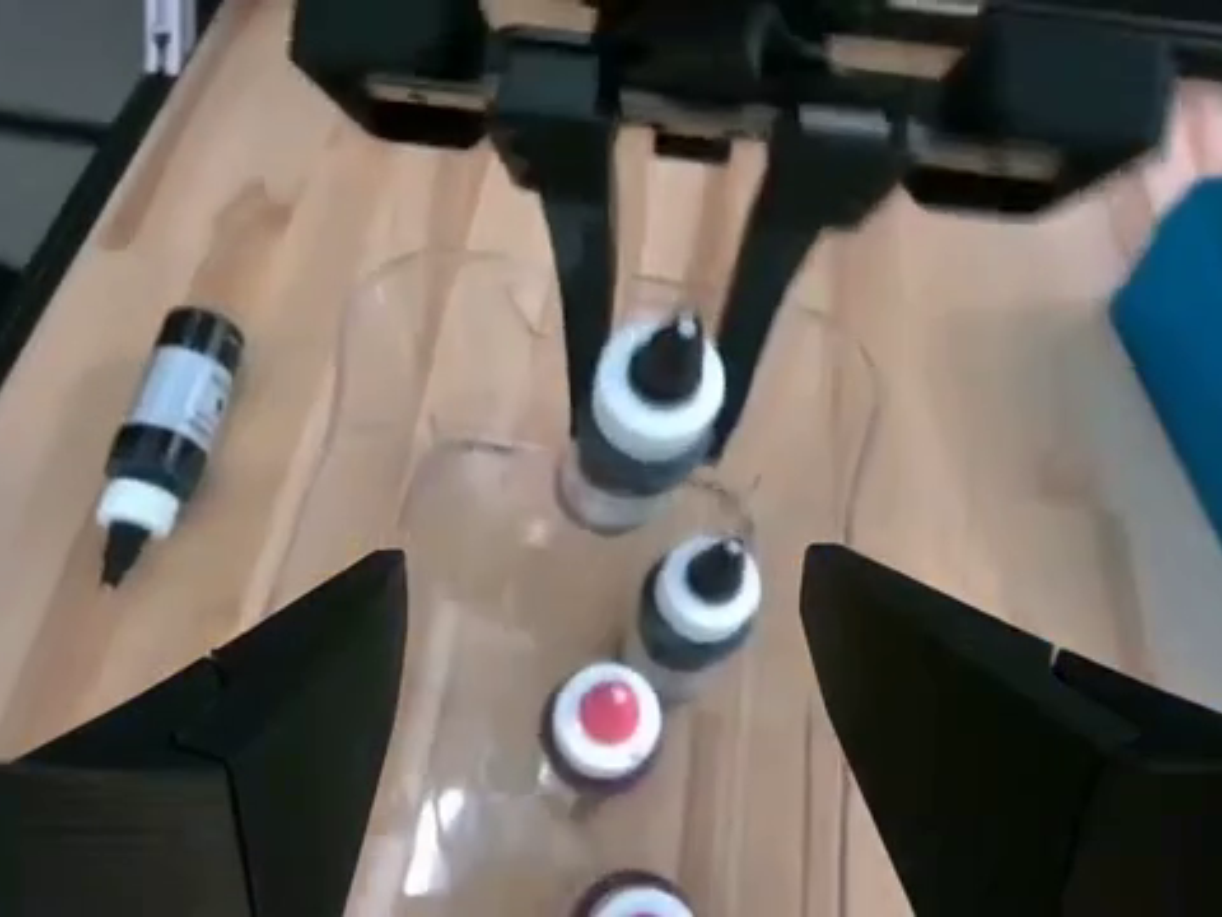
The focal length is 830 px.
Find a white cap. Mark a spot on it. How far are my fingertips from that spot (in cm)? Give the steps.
Where the fingertips would meet: at (627, 591), depth ≈ 10.9 cm
White cap: at (604, 711), depth ≈ 20.7 cm
Ahead = object depth − fingertip depth = 20.7 − 10.9 = 9.8 cm
Right of the fingertips ≈ 0.4 cm
Down from the fingertips ≈ 4.7 cm
Straight-line distance = √(ahead² + right² + down²) = √(9.8² + 0.4² + 4.7²) = 10.9 cm
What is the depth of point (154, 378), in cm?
33.2
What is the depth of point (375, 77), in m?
0.185
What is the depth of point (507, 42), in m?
0.181
